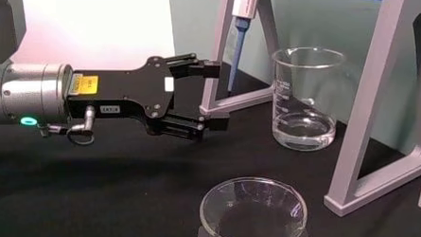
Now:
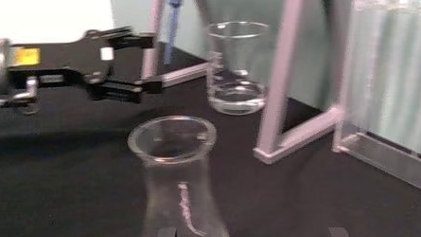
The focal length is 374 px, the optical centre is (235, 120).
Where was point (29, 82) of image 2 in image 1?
[87, 113]
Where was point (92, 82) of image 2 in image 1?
[152, 116]
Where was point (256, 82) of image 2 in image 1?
[326, 114]
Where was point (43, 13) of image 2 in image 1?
[110, 29]
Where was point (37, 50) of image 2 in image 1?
[98, 78]
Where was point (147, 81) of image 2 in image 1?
[210, 116]
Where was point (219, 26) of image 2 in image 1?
[287, 52]
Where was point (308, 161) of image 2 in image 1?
[388, 217]
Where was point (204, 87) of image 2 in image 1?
[267, 116]
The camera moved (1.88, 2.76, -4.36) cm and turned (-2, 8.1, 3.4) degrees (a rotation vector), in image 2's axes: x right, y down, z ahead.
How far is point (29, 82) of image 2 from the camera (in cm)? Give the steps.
In image 1: (87, 113)
Lens distortion: small
Without the rotation = (87, 113) rotated by (2, -8.1, -3.4) degrees = (21, 110)
Shift in y = 110 - 82 = 28 px
Pixels from centre = 110 - 120 = -10 px
Depth = (focal length · move down - pixels from centre · move ahead) / shift = (374 · 2.76 - (-10) · (-4.36)) / 28 = (1032.24 - 43.6) / 28 = 988.64 / 28 = 35.3 cm
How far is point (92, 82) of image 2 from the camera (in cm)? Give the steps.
In image 1: (152, 116)
Lens distortion: small
Without the rotation = (152, 116) rotated by (2, -8.1, -3.4) degrees = (94, 109)
Shift in y = 109 - 82 = 27 px
Pixels from centre = 109 - 120 = -11 px
Depth = (focal length · move down - pixels from centre · move ahead) / shift = (374 · 2.76 - (-11) · (-4.36)) / 27 = (1032.24 - 47.96) / 27 = 984.28 / 27 = 36.5 cm
